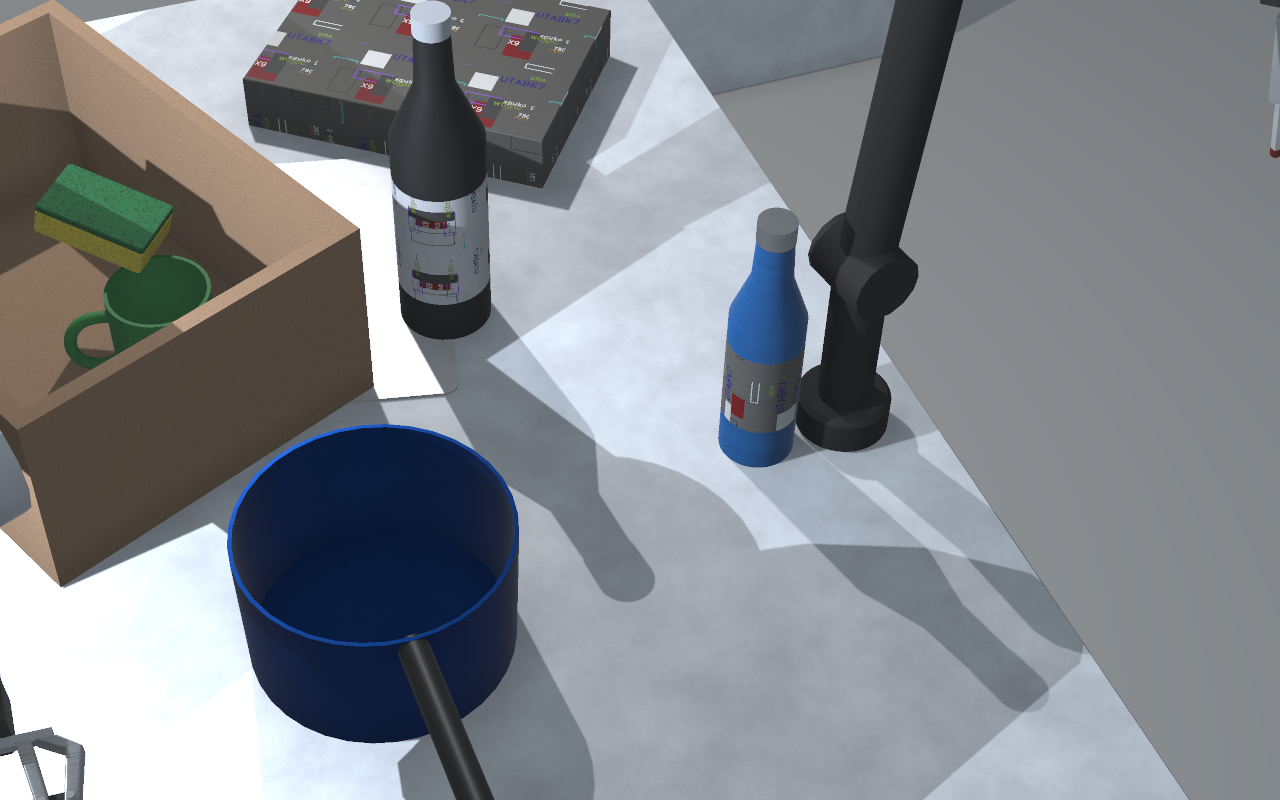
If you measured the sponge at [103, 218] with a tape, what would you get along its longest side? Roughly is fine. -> About 10 cm, I think.
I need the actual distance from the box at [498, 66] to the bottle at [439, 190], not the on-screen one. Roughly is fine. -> Roughly 32 cm.
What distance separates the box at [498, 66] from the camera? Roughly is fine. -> 189 cm or so.
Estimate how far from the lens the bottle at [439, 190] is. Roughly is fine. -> About 160 cm.
